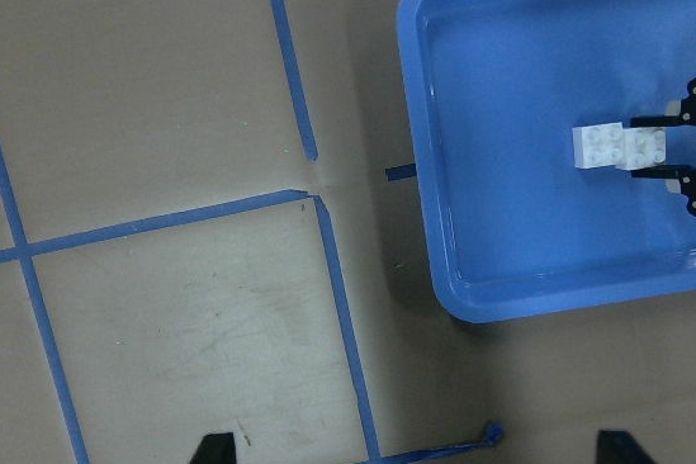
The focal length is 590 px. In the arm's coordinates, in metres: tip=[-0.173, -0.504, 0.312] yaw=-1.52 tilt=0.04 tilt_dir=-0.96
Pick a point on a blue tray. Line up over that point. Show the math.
Blue tray: pixel (529, 47)
Spot straight below the gripper: (377, 262)
Error right in the picture ≈ 0.122 m
Error up in the picture ≈ 0.169 m
Picture right, in the arm's axes = (cos(yaw), sin(yaw)) = (cos(-1.52), sin(-1.52)) = (0.051, -0.999)
Picture up, in the arm's axes = (-sin(yaw), cos(yaw)) = (0.999, 0.051)
Move = error right × picture right + error up × picture up = 0.122 × (0.051, -0.999) + 0.169 × (0.999, 0.051) = (0.175, -0.113) m
Goal = tip + move = (-0.173, -0.504) + (0.175, -0.113) = (0.002, -0.617) m
Distance to move = √(0.175² + (-0.113)²) = 0.208 m
Lined up to begin with (within 0.02 m)? 0.208 ≥ 0.02, so no
